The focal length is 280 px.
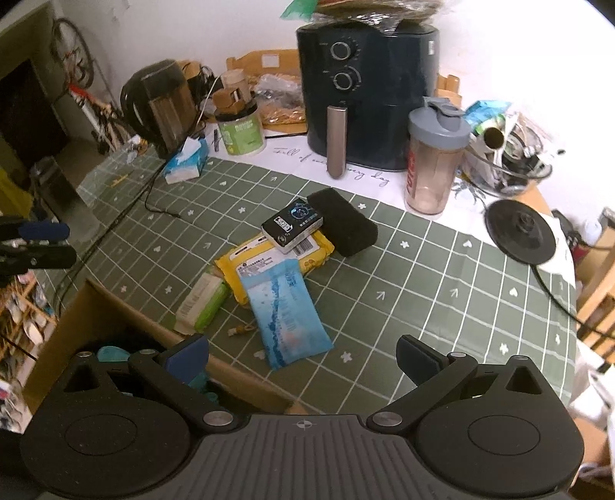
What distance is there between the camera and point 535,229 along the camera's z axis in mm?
386

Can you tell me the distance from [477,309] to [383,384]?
171 mm

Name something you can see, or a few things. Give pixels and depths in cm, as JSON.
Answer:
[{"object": "black sponge", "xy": [342, 221], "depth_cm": 38.9}, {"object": "cardboard box", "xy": [124, 308], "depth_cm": 22.9}, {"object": "air fryer", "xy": [369, 96], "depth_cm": 40.7}, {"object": "blue pack", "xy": [286, 312], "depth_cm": 35.4}, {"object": "small black packet", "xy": [292, 225], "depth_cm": 38.6}, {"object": "green checked tablecloth", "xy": [442, 277], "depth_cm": 38.6}]

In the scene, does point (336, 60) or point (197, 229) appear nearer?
point (336, 60)

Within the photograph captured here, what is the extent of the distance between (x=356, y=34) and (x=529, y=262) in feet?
1.47

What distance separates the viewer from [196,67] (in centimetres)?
95.9

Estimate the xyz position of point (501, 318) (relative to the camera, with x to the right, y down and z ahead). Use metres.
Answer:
(0.279, 0.072, 0.333)

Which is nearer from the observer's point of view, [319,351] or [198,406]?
[198,406]

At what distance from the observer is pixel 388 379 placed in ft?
1.04

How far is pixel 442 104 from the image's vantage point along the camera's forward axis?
0.30 m

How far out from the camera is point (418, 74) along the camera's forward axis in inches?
14.38

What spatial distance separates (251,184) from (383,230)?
0.28m

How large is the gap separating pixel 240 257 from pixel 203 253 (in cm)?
10.8

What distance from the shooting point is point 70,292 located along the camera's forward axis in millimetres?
467

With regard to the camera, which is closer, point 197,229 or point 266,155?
point 197,229

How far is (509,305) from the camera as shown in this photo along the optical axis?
1.117 feet

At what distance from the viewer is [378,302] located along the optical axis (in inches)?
14.92

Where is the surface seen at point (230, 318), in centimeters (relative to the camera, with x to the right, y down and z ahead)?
(-10.3, 7.2, 39.4)
